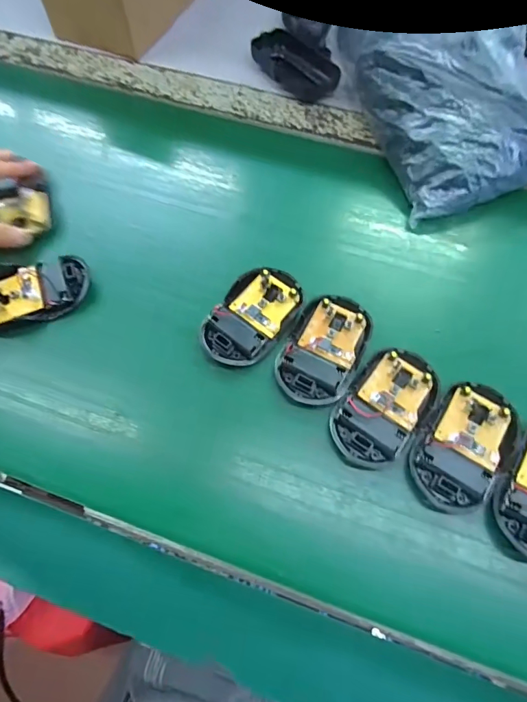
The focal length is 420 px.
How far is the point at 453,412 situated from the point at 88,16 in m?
0.56

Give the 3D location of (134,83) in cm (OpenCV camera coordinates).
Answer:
(-14.7, -30.3, 47.3)

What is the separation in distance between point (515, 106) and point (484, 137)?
45mm

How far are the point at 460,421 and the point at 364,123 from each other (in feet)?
1.07

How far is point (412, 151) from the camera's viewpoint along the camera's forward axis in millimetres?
382

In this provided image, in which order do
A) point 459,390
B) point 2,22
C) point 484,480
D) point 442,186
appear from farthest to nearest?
point 2,22 > point 442,186 > point 459,390 > point 484,480

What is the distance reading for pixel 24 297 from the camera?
349 millimetres

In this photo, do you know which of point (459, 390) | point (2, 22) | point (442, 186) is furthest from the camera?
point (2, 22)

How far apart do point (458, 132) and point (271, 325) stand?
236 mm

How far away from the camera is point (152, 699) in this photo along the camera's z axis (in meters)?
0.38

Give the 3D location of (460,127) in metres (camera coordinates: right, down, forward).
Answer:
(0.171, -0.195, 0.362)

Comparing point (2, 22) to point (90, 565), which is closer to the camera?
point (90, 565)

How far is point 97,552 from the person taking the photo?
0.30 metres

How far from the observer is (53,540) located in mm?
287

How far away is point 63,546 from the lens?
11.38 inches

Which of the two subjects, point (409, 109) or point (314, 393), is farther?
point (409, 109)

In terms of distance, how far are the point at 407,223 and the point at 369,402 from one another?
0.629 feet

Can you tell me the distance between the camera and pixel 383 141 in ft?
1.36

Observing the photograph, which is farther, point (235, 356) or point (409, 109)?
point (409, 109)

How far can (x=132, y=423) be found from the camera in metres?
0.32

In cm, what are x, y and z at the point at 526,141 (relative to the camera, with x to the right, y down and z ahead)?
(23.3, -18.6, 37.0)

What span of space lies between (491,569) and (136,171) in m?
0.46

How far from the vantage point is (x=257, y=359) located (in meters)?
0.33
